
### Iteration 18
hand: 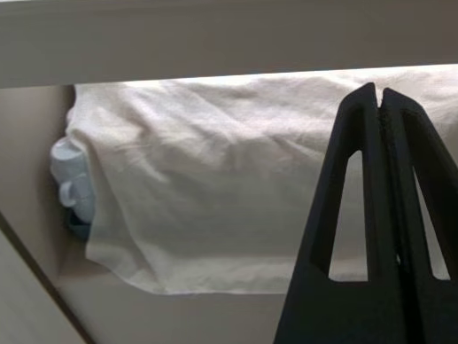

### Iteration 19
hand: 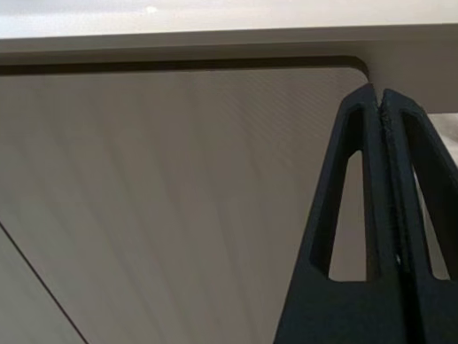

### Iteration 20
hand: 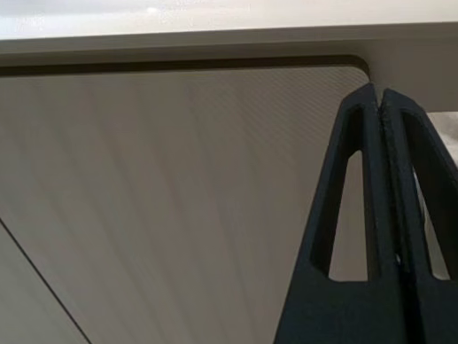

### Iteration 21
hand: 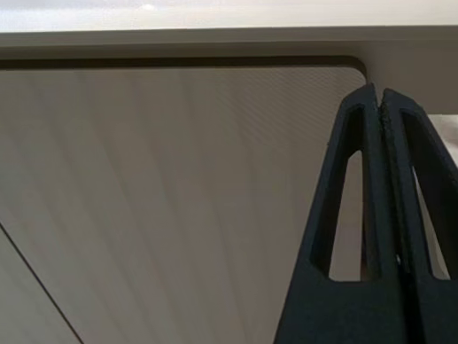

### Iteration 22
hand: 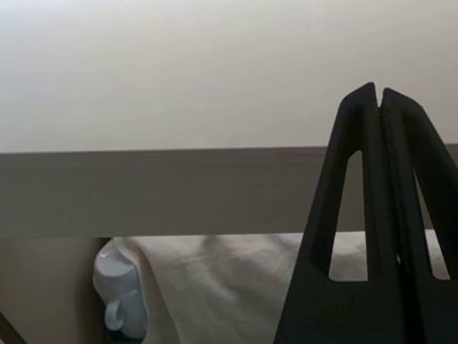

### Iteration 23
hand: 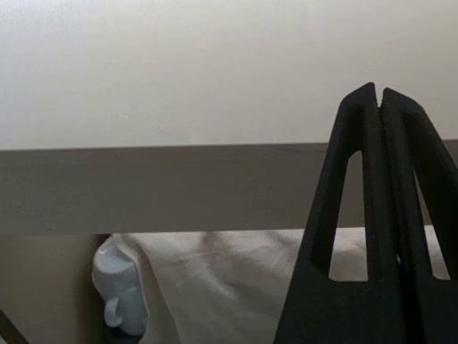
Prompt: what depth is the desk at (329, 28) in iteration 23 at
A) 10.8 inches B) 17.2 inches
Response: B)

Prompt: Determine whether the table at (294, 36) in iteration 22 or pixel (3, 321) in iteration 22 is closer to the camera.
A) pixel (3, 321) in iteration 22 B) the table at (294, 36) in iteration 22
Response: B)

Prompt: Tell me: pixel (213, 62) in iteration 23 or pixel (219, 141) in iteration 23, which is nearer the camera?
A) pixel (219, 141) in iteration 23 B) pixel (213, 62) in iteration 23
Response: A)

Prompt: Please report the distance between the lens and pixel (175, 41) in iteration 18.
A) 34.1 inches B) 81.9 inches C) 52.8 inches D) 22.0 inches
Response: D)

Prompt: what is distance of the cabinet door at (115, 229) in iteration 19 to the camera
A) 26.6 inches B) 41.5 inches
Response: A)

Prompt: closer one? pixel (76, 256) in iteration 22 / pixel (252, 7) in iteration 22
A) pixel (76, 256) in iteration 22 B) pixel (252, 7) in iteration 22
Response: B)

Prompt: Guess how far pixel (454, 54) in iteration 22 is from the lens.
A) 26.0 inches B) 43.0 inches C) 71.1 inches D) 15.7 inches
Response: D)

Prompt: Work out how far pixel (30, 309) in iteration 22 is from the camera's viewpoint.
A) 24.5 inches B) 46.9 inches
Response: A)

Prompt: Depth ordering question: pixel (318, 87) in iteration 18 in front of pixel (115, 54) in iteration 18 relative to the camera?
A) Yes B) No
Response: B)

